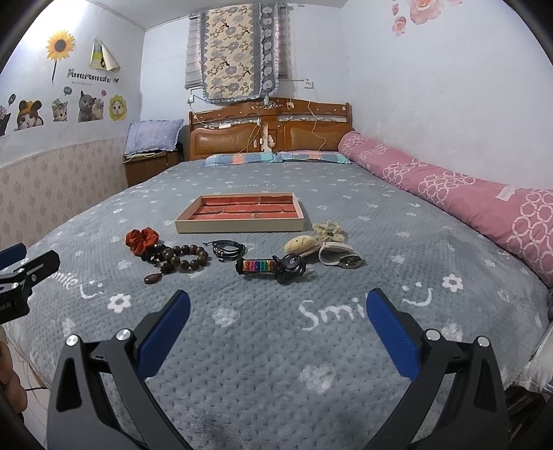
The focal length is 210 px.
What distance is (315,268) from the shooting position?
0.373 meters

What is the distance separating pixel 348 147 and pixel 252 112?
3.566 feet

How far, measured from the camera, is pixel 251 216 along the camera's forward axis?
2.011 ft

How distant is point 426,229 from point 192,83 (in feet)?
8.360

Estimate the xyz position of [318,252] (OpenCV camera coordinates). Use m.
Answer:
(0.082, 0.052, 0.424)

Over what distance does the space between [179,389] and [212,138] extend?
7.414 ft

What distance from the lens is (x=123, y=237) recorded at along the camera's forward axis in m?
0.487

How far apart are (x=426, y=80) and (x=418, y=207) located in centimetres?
86.7

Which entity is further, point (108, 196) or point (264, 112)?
point (264, 112)

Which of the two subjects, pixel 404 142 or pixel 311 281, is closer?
pixel 311 281

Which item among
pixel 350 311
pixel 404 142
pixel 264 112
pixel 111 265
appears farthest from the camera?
pixel 264 112

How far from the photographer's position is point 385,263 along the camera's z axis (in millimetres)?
368

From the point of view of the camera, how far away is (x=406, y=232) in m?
0.486

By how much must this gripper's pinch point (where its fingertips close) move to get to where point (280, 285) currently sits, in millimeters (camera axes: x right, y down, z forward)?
(3, 57, 207)

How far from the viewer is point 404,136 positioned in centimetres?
116.9

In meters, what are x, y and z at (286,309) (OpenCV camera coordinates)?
(0.012, 0.115, 0.283)

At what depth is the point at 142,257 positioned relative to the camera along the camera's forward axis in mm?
390

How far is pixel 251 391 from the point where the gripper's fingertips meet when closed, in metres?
0.139

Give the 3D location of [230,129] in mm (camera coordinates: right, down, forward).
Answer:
(-492, -1022, 2045)

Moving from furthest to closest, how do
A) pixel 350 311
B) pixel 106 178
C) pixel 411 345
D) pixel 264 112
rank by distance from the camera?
pixel 264 112 → pixel 106 178 → pixel 350 311 → pixel 411 345

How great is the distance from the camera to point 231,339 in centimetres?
23.3

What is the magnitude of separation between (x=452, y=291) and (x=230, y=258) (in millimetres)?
428

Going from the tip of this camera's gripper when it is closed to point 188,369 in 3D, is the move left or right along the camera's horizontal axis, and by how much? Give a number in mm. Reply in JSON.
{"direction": "left", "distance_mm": 102}

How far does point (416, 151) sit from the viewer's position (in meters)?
1.065

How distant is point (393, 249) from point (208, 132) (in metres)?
2.198

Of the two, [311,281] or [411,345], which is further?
[311,281]

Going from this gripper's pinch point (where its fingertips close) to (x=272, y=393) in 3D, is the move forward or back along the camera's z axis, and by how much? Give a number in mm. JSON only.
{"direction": "forward", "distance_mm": 37}
